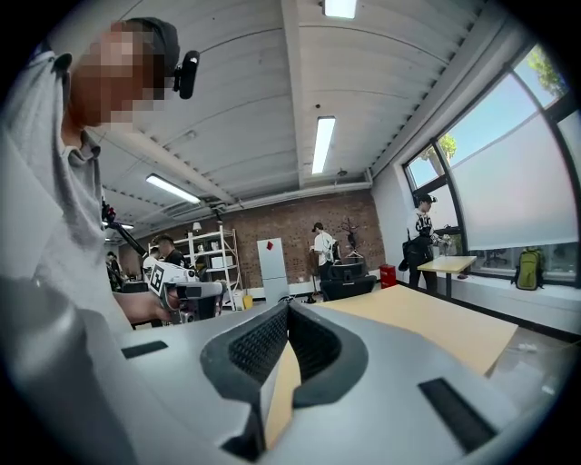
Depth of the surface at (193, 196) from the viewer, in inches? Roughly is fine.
Estimated at 91 in.

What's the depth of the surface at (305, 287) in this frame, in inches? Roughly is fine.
The surface at (305, 287) sits about 132 in away.

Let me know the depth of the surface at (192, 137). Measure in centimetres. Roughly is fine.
I'd say 139 cm.

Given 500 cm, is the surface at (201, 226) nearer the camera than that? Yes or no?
yes

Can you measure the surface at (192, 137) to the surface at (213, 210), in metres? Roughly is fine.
Close to 2.19 m.

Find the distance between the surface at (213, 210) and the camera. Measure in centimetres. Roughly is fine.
Depth: 337 cm.

